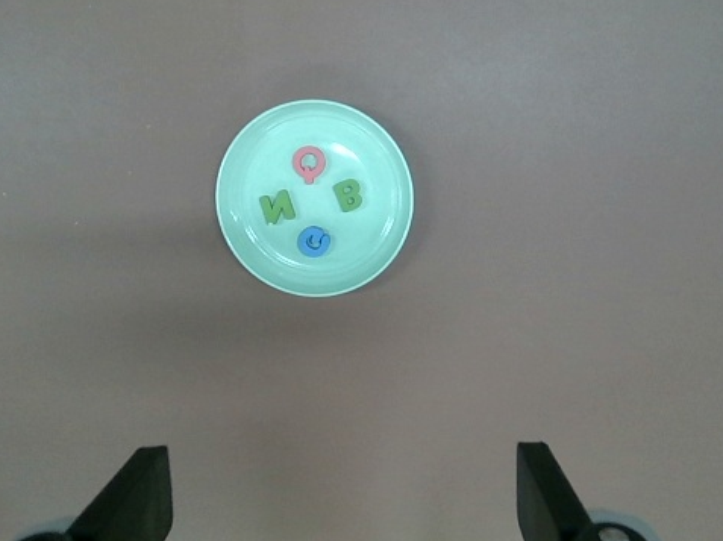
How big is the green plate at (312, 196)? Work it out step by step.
Actual size ~ 19.8 cm
Opposite edges: (244, 128), (384, 268)
Size in the image = sqrt((384 - 244)**2 + (268 - 128)**2) = 198 px
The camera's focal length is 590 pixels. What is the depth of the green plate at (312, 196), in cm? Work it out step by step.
Distance = focal length * actual size / size in the image = 590 * 19.8 / 198 = 59.0 cm
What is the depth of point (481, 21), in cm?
58.1
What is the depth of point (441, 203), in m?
0.611
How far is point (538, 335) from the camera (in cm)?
63.2
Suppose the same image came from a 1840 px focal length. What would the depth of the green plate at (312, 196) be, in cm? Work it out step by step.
Distance = focal length * actual size / size in the image = 1840 * 19.8 / 198 = 184.0 cm
